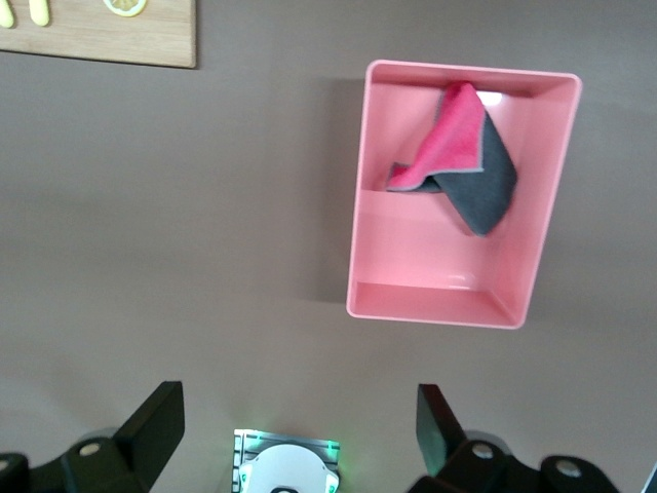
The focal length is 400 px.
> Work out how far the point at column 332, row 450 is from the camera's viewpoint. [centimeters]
Around 73.6 centimeters
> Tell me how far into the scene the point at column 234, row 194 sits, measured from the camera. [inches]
Around 23.5 inches
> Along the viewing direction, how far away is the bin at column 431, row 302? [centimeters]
Around 58.3 centimeters
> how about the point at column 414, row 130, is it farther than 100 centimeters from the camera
No
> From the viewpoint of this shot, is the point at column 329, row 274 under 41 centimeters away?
No
